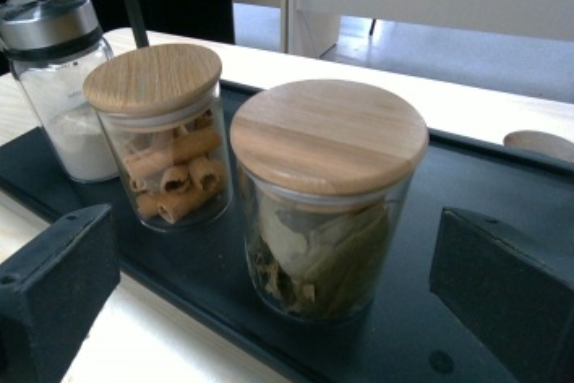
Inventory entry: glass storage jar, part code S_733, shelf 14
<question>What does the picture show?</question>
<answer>Three glass containers of dry ingredients stand on a dark tray, with dark gripper jaws in the foreground.</answer>
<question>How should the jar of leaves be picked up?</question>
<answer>Grip its glass body gently but firmly from both sides, rather than lifting it by the lid.</answer>
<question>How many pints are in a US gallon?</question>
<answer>There are eight US pints in one US gallon.</answer>
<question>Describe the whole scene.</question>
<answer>A dark tray on a pale wooden surface holds two wooden-lidded glass jars, one with brown rolled sticks and one with dried leaves. Beside them is a metal-topped glass container of pale powder. Two dark gripper jaws reach in from the left and right.</answer>
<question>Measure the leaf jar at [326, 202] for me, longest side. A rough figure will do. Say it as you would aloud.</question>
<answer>Ten centimetres</answer>
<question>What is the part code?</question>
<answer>S_733</answer>
